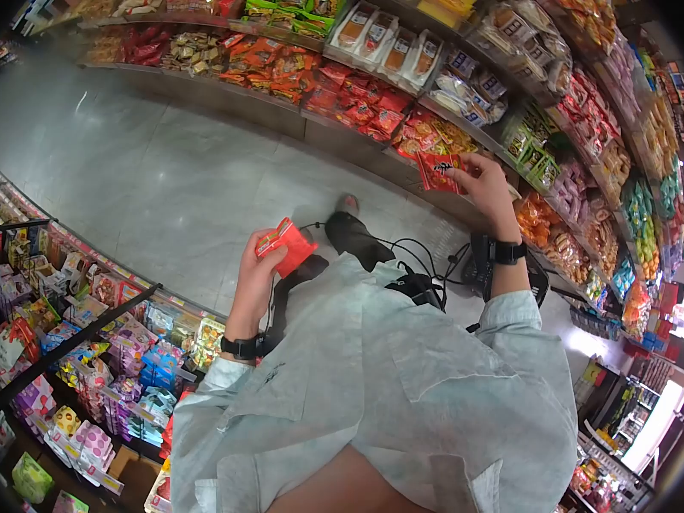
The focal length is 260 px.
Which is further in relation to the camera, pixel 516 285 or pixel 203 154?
pixel 203 154

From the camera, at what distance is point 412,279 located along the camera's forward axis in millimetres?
465

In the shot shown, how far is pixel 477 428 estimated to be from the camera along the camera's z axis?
0.18 metres

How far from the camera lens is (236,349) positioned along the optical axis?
0.38 m

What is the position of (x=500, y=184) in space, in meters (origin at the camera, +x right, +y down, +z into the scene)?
(0.260, -0.117, 0.362)

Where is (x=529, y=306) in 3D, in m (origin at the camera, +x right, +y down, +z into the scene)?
(0.295, 0.077, 0.331)

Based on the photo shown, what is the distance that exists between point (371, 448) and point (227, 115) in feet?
5.27

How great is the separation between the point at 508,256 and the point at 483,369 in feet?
0.67

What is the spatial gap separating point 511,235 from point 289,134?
1.23 meters

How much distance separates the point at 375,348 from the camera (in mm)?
328

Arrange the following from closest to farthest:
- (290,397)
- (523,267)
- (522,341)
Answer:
(290,397) → (522,341) → (523,267)

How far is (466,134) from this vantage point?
0.79m

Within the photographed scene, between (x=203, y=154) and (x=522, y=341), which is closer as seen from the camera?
(x=522, y=341)

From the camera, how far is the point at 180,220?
1.29 meters

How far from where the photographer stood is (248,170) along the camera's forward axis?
130.8 centimetres

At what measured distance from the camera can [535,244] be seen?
37.72 inches

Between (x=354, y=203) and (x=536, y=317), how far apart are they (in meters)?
1.10

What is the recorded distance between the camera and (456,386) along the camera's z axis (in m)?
0.24

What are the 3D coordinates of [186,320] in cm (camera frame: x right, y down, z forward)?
(-80.5, 32.9, 115.8)

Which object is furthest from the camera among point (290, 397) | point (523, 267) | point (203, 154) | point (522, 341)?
point (203, 154)

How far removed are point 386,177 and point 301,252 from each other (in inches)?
45.50

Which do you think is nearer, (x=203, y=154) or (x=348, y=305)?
(x=348, y=305)

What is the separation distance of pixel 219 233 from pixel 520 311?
56.41 inches
